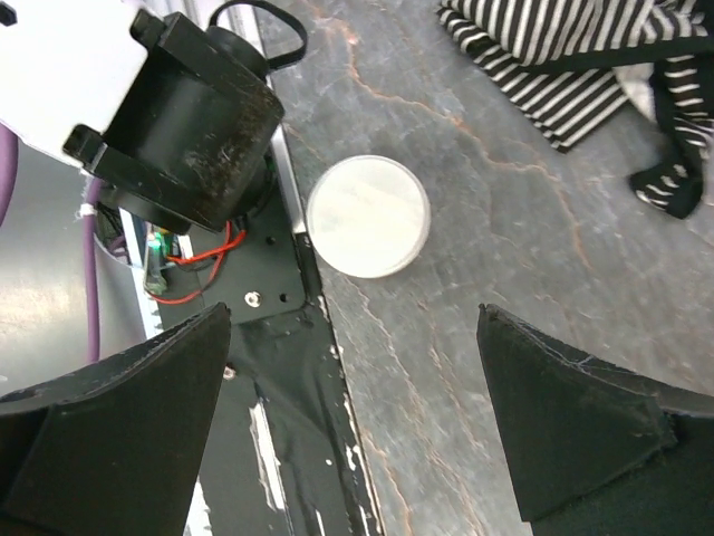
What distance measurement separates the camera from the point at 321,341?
302mm

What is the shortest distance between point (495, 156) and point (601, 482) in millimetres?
264

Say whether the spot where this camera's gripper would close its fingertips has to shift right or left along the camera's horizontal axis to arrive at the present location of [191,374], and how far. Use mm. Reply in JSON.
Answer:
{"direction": "left", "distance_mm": 42}

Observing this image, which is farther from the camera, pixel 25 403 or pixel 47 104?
pixel 47 104

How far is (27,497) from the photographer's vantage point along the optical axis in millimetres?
61

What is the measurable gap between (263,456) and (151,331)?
117 mm

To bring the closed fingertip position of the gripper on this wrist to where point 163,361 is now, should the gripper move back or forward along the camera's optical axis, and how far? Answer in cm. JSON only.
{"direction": "back", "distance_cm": 5.1}

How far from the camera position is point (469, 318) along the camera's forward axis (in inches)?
11.86

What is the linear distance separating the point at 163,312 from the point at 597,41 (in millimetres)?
339

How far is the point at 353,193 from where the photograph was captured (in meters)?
0.23

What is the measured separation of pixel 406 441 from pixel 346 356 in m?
0.07

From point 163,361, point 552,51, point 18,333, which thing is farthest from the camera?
point 18,333

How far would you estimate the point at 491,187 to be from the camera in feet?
1.00

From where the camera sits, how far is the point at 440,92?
31.0cm

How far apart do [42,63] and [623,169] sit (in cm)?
33.1

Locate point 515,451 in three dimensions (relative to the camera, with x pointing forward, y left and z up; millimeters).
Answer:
(114, -42, -48)

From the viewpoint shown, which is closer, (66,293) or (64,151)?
(64,151)

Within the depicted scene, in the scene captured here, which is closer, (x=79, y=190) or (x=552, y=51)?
(x=552, y=51)

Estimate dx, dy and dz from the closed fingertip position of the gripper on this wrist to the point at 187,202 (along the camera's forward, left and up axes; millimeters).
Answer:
(28, 67, 44)

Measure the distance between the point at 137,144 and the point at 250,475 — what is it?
0.23m

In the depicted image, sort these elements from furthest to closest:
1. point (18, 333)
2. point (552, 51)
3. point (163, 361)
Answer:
1. point (18, 333)
2. point (552, 51)
3. point (163, 361)

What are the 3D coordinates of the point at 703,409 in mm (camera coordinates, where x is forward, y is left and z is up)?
(64, -51, -21)

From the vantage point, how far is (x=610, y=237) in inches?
11.85

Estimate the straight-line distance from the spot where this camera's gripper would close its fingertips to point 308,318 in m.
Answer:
0.16

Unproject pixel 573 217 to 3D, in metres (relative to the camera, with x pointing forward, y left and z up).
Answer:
(0.302, -0.152, 0.036)

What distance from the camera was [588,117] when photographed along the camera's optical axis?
29.6 centimetres

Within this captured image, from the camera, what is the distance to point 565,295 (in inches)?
11.81
